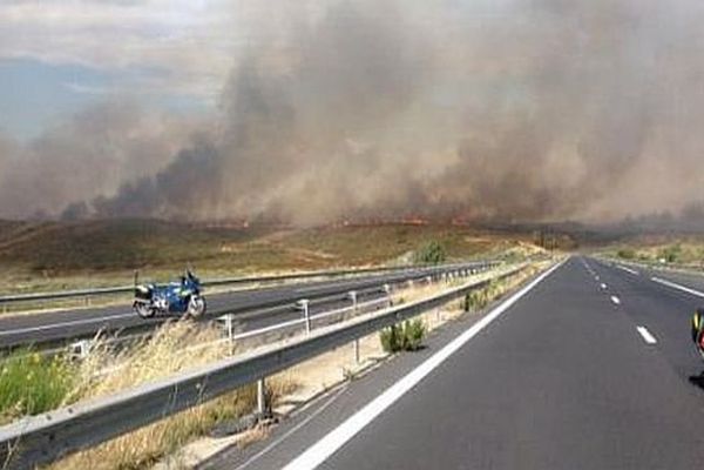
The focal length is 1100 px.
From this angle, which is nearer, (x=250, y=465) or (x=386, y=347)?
(x=250, y=465)

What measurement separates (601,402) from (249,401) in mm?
3827

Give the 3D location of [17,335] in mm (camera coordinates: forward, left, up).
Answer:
(23672, 7217, -2161)

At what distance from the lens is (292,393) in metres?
13.2

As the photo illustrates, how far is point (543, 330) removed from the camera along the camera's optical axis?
74.0ft

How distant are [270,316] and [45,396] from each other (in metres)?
18.2

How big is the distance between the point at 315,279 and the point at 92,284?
1379cm

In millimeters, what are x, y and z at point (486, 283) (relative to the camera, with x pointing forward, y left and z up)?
(36719, -4490, -1627)

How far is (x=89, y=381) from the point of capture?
32.8 ft

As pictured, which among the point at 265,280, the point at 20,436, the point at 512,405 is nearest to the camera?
the point at 20,436

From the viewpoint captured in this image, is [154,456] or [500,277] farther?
[500,277]

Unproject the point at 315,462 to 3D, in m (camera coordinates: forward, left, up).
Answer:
(8.46, 0.28, -1.75)

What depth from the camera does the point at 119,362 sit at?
12.1 m

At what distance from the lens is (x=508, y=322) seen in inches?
978

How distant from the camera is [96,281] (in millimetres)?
69062

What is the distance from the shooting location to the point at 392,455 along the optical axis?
8812 millimetres

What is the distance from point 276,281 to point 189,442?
175 ft

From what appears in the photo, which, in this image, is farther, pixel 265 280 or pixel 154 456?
pixel 265 280

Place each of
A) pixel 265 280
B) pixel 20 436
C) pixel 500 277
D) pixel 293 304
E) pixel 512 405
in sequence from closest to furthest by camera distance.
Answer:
1. pixel 20 436
2. pixel 512 405
3. pixel 293 304
4. pixel 500 277
5. pixel 265 280

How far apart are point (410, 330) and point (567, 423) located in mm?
8198

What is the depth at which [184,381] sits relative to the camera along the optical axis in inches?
311

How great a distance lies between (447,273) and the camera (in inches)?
1917

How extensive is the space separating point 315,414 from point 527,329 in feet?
40.5
